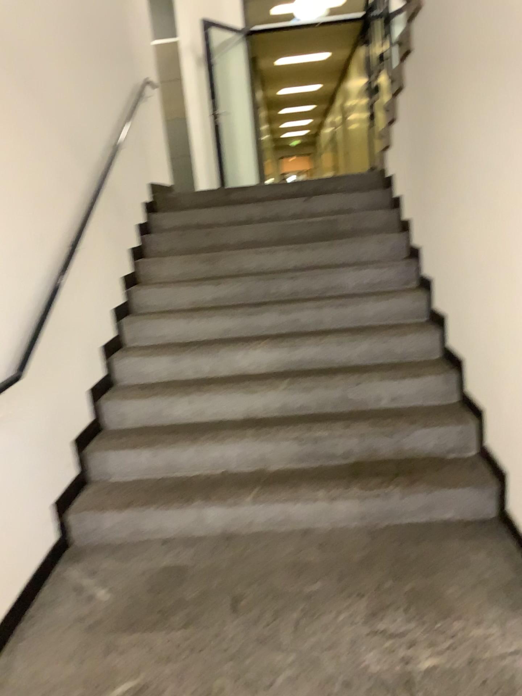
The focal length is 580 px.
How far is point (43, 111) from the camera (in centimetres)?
275

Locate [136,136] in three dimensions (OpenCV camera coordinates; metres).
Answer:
(-0.97, -1.61, 4.53)

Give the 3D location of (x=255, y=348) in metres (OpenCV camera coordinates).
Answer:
(-0.02, 0.05, 3.38)

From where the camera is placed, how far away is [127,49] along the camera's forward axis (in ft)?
15.0

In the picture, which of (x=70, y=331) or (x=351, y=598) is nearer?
(x=351, y=598)

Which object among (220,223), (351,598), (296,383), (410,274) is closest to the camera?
(351,598)

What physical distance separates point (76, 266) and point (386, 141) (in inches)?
101

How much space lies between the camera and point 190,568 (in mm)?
2352

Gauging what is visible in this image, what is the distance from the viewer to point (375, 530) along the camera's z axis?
2.50 meters

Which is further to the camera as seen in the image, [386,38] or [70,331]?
[386,38]

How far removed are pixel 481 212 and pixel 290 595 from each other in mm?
1671

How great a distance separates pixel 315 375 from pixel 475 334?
95 cm

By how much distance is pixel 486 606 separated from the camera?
6.49 feet

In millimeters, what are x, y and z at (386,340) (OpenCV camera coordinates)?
(737, -3, 3359)

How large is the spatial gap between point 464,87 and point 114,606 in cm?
251

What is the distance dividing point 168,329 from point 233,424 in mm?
912

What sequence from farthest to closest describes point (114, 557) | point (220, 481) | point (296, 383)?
point (296, 383)
point (220, 481)
point (114, 557)

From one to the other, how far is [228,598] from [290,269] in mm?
2377

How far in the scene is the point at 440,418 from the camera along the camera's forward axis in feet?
9.53

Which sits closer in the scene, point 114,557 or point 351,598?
point 351,598

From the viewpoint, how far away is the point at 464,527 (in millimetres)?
2463

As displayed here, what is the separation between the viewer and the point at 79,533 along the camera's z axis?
101 inches

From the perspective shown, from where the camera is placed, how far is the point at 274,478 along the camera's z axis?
9.03 ft
